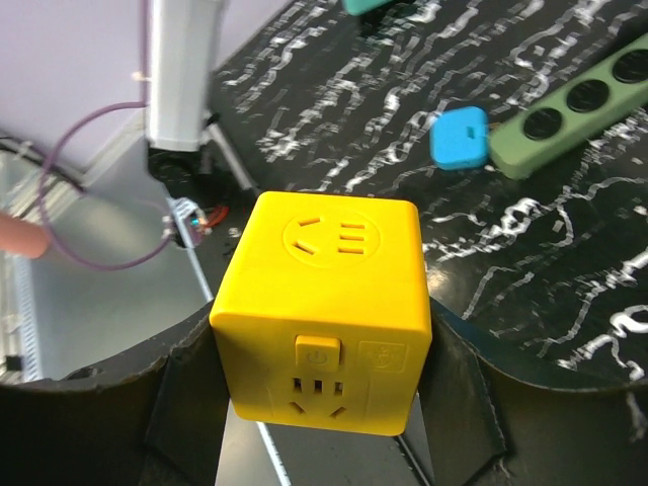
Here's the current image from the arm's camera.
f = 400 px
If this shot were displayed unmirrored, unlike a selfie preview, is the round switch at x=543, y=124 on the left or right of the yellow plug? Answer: right
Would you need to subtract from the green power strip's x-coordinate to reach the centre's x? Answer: yes
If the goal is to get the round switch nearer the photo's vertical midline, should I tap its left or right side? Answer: right
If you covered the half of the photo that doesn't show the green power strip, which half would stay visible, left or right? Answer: right
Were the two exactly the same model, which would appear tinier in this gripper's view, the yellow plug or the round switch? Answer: the round switch
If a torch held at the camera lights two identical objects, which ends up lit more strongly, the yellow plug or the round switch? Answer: the yellow plug
